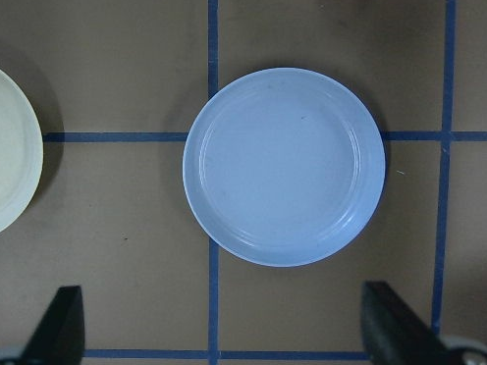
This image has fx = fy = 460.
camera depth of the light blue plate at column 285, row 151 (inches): 19
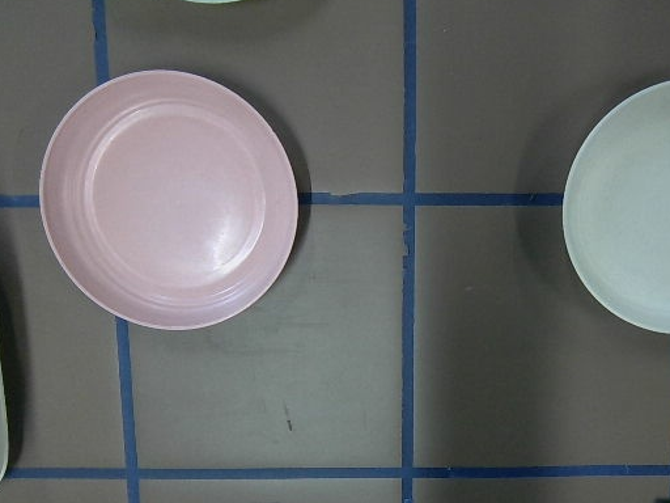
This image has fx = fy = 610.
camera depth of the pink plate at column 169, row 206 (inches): 19
